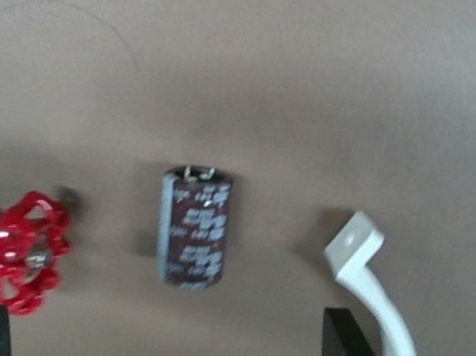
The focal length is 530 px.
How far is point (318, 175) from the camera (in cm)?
24.4
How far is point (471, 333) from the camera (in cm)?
26.2
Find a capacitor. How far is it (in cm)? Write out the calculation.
Location: (195, 227)
Edge pixels: (187, 287), (199, 166)
Size in pixels = √((199 - 187)² + (287 - 166)²) = 122 px
True size ≈ 5.3 cm
Depth = focal length × true size / size in pixels = 530 × 5.3 / 122 = 23.0 cm
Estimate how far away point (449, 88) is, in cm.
23.7
